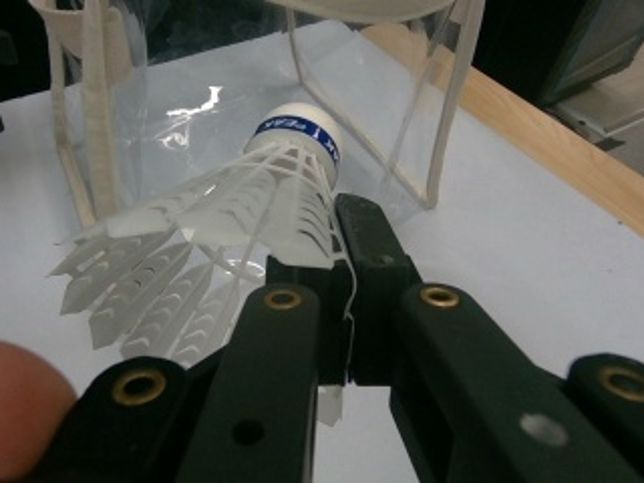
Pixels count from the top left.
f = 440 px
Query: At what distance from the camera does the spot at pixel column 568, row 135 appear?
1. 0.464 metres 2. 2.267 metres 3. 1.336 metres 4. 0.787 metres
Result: 1
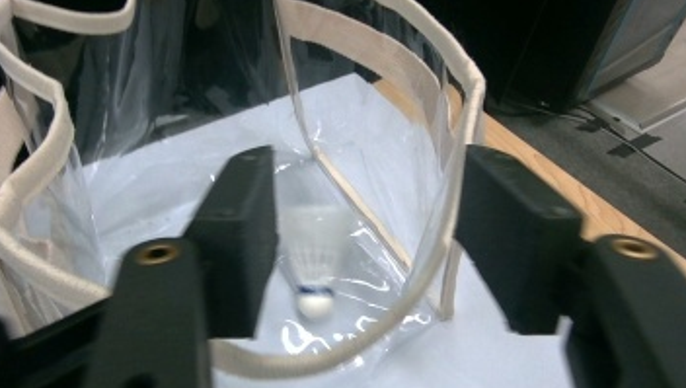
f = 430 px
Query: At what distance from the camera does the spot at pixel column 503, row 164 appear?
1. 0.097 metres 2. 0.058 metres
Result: 1
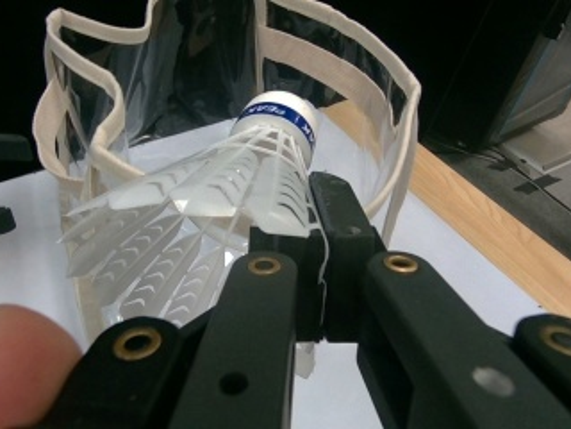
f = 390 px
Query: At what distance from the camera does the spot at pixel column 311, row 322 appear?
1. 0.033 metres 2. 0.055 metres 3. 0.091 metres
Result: 3
